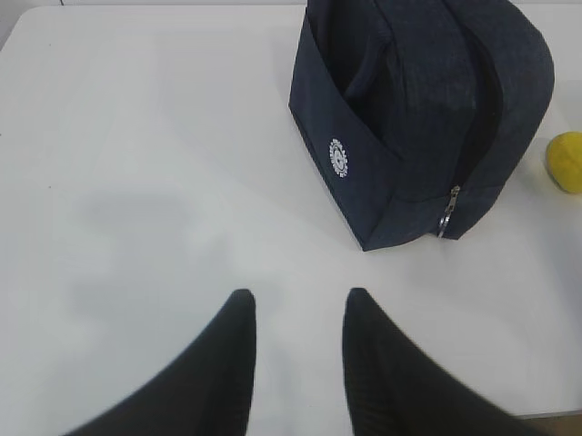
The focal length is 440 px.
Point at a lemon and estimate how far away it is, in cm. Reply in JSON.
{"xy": [566, 163], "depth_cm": 40.8}
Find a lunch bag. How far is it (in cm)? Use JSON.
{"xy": [418, 109], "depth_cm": 25.9}
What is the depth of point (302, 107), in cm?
42.8
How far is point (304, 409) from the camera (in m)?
0.296
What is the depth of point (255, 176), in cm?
41.8
